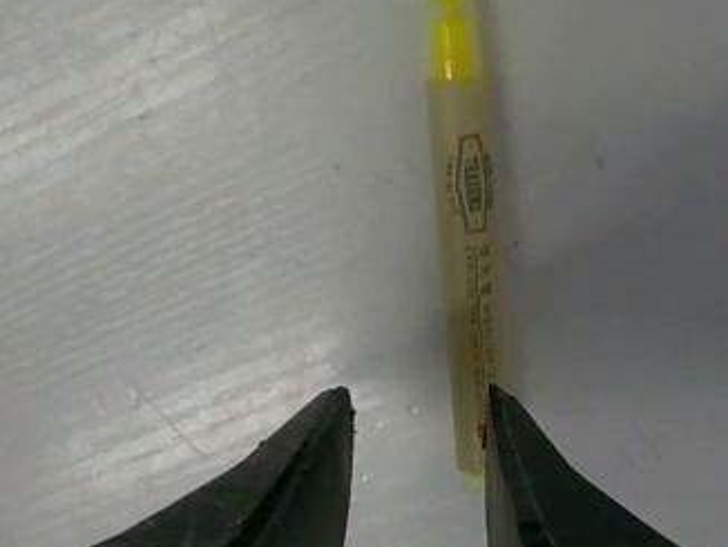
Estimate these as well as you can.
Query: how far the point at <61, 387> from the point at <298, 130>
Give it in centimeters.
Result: ~7.4 cm
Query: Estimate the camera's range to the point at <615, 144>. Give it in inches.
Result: ~6.2 in
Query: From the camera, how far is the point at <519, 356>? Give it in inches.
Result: ~6.6 in
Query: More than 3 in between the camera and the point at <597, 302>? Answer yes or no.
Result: yes
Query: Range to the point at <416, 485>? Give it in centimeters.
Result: ~18.1 cm
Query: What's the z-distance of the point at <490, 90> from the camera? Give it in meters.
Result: ~0.157 m
